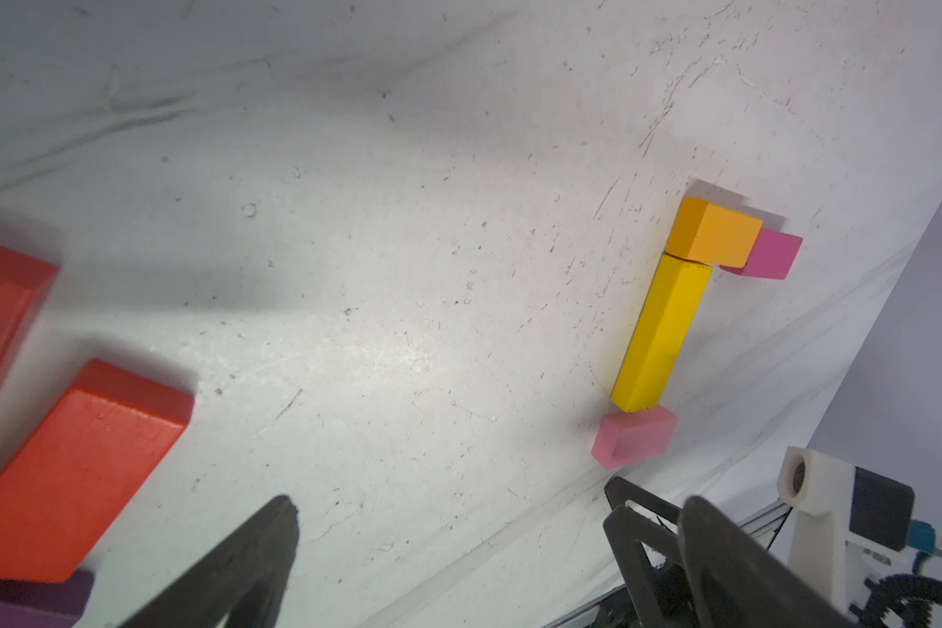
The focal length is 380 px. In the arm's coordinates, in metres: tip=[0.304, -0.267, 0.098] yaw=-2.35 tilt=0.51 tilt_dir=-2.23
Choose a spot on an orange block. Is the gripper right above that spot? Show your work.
Orange block: at (712, 232)
Spot straight below the gripper: (398, 360)
Error right in the picture ≈ 0.169 m
Error up in the picture ≈ 0.034 m
Picture right, in the arm's axes = (cos(yaw), sin(yaw)) = (cos(-2.35), sin(-2.35)) = (-0.703, -0.711)
Picture up, in the arm's axes = (-sin(yaw), cos(yaw)) = (0.711, -0.703)
Move = error right × picture right + error up × picture up = 0.169 × (-0.703, -0.711) + 0.034 × (0.711, -0.703) = (-0.095, -0.144) m
New position = tip + move = (0.304, -0.267) + (-0.095, -0.144) = (0.209, -0.411) m
Length of the move = √((-0.095)² + (-0.144)²) = 0.173 m
Lined up (within 0.02 m)? 0.173 ≥ 0.02, so no
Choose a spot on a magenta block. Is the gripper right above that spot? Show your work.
Magenta block: at (774, 254)
Spot straight below the gripper: (398, 360)
Error right in the picture ≈ 0.243 m
Error up in the picture ≈ 0.011 m
Picture right, in the arm's axes = (cos(yaw), sin(yaw)) = (cos(-2.35), sin(-2.35)) = (-0.703, -0.711)
Picture up, in the arm's axes = (-sin(yaw), cos(yaw)) = (0.711, -0.703)
Move = error right × picture right + error up × picture up = 0.243 × (-0.703, -0.711) + 0.011 × (0.711, -0.703) = (-0.163, -0.181) m
New position = tip + move = (0.304, -0.267) + (-0.163, -0.181) = (0.141, -0.448) m
Length of the move = √((-0.163)² + (-0.181)²) = 0.244 m
Lined up (within 0.02 m)? 0.244 ≥ 0.02, so no
